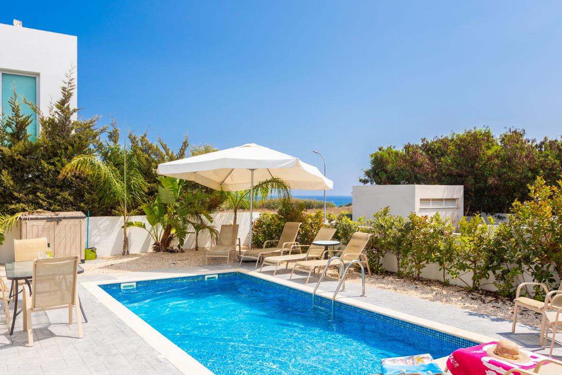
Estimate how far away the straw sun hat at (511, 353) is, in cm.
394.1
